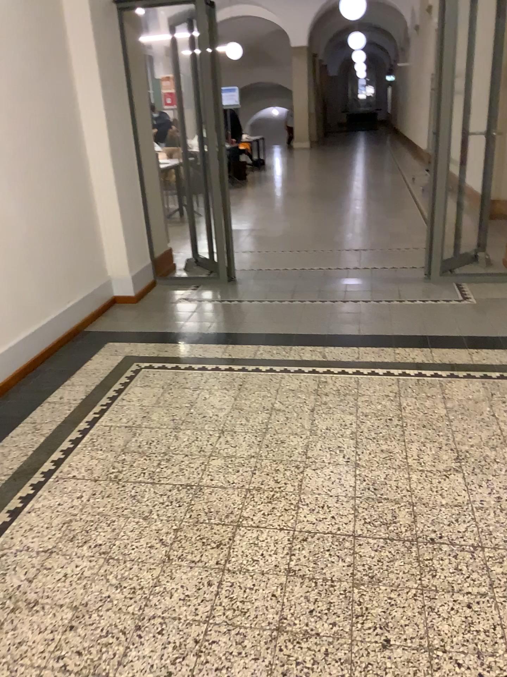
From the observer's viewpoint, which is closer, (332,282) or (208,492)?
(208,492)

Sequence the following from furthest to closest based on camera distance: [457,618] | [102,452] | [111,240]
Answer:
[111,240], [102,452], [457,618]

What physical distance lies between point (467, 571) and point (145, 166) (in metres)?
4.03

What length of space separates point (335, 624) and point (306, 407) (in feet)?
4.04

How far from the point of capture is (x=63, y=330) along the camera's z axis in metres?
3.73

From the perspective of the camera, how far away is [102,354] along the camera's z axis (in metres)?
3.44

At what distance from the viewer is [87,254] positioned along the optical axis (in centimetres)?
416

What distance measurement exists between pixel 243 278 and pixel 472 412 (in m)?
2.54

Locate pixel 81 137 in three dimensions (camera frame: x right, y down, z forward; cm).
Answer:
(-122, -138, 401)

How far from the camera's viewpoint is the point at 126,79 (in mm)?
4383

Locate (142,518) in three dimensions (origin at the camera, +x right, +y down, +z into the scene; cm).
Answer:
(-39, 67, 202)

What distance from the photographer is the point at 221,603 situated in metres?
1.65

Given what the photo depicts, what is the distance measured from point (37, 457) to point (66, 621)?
3.08 feet

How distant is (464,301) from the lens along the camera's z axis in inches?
156

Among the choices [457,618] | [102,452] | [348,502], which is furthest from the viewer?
[102,452]

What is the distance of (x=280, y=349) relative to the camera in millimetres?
3371

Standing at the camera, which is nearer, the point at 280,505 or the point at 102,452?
the point at 280,505

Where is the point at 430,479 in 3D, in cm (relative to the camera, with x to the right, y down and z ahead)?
(68, 56, 213)

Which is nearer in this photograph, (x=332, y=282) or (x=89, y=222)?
(x=89, y=222)

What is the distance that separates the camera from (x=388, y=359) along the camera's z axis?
316cm

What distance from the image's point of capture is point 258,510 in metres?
2.03

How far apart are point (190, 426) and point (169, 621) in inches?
42.2

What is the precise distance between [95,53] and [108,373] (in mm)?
2306
